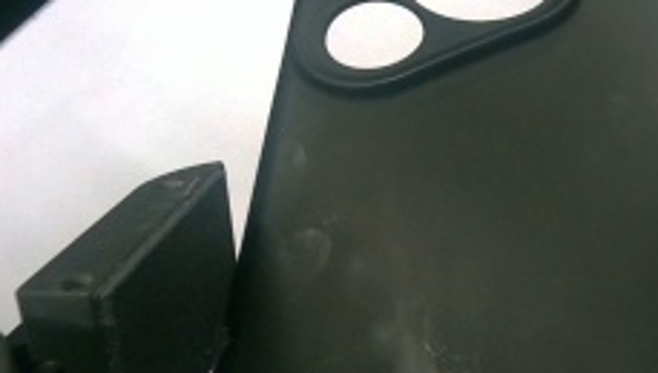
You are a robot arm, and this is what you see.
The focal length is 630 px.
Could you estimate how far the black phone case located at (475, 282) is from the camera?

8.4 cm.

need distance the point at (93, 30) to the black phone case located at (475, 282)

37.3 cm.

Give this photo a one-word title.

Case

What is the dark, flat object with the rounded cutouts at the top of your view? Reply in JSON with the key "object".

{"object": "phone case"}

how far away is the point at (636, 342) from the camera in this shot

7.5 cm.

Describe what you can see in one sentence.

A black phone case with camera cutouts lies on a white surface, with a dark gripper finger next to it on the left.

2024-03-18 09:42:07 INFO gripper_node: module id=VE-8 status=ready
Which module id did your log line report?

VE-8

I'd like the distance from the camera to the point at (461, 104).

10.0 cm.

